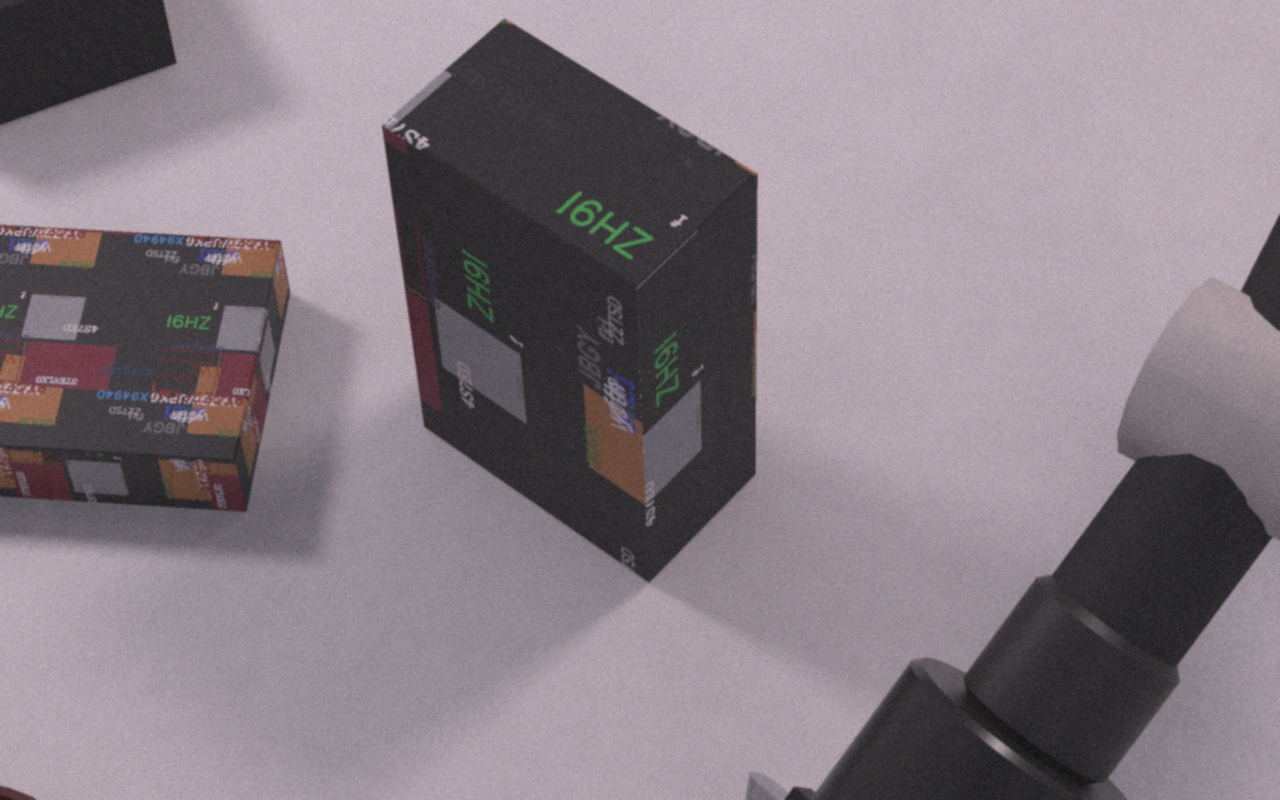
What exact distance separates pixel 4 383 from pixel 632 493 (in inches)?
9.13

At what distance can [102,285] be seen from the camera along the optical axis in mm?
1130

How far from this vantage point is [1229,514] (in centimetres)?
84.4

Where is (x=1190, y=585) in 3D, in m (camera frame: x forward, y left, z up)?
(0.849, -0.149, -0.050)

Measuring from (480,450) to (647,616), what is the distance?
8.7 centimetres

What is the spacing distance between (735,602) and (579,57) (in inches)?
10.26

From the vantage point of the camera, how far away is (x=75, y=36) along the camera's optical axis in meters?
1.201

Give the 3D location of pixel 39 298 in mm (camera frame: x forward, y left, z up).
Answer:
(1128, 216, 37)

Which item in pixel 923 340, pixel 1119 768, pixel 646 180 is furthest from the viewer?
pixel 923 340

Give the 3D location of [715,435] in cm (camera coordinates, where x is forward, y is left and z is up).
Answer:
(106.4, -2.6, -1.2)

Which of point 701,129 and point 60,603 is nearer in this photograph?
point 60,603

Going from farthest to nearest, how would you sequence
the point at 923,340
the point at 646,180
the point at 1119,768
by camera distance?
the point at 923,340 → the point at 1119,768 → the point at 646,180

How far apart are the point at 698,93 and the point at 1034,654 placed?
42.0cm

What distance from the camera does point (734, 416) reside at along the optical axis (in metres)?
1.069

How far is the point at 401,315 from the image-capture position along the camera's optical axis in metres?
1.160

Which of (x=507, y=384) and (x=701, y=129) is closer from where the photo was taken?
(x=507, y=384)

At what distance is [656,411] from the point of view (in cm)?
101.4

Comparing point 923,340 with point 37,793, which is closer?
point 37,793

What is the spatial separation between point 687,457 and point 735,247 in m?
0.091

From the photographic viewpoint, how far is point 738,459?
1.092 meters

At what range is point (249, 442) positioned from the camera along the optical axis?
3.629ft

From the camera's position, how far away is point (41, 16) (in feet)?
3.889

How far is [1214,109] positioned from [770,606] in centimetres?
28.5
